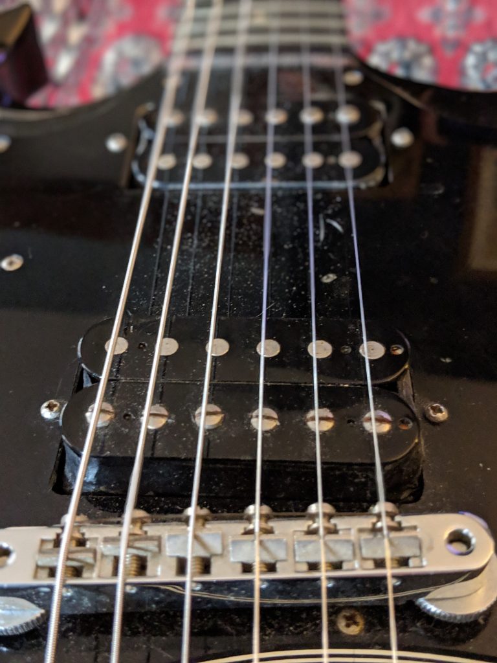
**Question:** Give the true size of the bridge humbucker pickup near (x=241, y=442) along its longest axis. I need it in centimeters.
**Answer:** 7.2 centimeters.

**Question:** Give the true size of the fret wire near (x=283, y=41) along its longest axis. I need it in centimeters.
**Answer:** 4.7 centimeters.

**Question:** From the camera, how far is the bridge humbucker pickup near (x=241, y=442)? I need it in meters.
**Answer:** 0.222 meters.

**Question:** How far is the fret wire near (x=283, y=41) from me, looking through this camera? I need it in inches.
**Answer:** 13.3 inches.

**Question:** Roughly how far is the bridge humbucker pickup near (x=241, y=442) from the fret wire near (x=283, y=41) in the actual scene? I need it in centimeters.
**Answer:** 16.1 centimeters.

